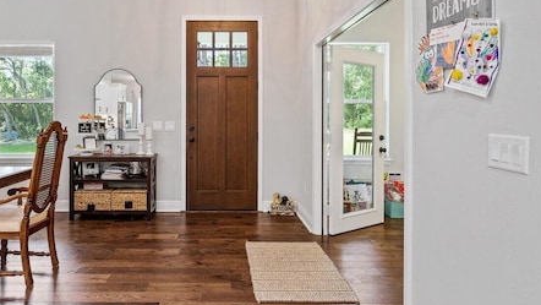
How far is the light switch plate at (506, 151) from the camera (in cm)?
137.7
